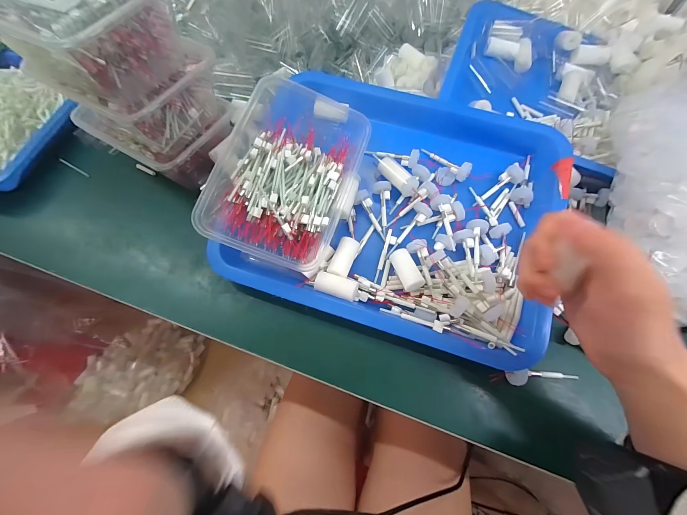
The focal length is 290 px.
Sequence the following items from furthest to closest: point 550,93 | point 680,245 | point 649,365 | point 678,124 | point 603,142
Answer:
point 550,93, point 603,142, point 678,124, point 680,245, point 649,365

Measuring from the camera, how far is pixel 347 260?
29.4 cm

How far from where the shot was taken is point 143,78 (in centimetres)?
28.7

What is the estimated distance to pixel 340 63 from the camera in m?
0.454

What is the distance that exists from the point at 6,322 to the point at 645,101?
1045 millimetres

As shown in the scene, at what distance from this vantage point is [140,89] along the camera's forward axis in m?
0.286

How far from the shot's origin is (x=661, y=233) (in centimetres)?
26.2

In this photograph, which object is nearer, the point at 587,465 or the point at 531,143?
the point at 587,465

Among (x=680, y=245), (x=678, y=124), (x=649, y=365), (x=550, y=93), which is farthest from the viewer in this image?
(x=550, y=93)

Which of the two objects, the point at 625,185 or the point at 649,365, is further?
the point at 625,185

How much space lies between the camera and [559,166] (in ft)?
0.983

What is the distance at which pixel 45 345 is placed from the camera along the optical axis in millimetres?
569

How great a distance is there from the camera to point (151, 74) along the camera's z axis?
0.292m

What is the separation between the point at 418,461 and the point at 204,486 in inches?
13.90

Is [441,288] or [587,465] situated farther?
[441,288]

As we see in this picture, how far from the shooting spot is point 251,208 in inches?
10.47

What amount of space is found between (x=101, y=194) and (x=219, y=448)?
391 mm

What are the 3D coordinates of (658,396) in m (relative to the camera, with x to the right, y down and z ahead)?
(0.180, 0.079, 0.165)

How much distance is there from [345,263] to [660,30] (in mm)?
629

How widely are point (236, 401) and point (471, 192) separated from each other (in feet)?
2.419

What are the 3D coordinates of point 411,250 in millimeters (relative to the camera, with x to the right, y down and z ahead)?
(71, -7, 298)

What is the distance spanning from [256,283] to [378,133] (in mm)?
240

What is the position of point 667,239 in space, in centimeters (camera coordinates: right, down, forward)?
(29.0, -1.6, 25.9)
